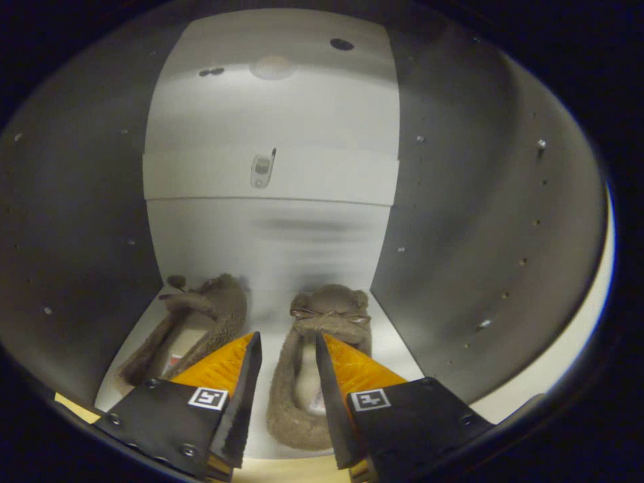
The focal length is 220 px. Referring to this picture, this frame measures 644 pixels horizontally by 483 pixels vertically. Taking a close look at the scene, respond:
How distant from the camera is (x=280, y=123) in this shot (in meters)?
0.23

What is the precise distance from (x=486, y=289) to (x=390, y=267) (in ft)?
0.54

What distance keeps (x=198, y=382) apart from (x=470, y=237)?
0.22m

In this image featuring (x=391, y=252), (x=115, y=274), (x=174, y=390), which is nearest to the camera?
(x=174, y=390)

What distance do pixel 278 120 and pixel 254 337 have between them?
26.4cm

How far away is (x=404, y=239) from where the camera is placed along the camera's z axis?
0.864 ft

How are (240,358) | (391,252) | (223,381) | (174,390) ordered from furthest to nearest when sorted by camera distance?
(391,252) > (240,358) > (223,381) > (174,390)

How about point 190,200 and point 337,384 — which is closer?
point 337,384

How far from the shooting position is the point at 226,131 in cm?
21.9

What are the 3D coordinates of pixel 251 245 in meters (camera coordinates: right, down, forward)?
(-0.095, 0.005, 0.284)

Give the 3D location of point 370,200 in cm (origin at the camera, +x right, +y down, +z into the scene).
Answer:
(6.6, -6.4, 28.7)

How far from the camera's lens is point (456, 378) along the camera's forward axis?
0.13 m

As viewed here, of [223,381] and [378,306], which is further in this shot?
[378,306]

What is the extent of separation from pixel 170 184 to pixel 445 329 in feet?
1.20

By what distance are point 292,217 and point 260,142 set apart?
0.12 m

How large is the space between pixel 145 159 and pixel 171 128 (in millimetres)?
59

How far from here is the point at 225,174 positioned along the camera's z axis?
0.784 ft

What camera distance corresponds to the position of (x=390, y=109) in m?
0.24

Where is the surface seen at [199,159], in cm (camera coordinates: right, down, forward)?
(-14.7, -11.8, 22.4)

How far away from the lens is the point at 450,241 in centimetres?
18.4

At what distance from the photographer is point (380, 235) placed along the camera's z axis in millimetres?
314

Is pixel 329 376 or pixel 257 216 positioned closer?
pixel 329 376

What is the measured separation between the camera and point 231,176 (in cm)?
24.2
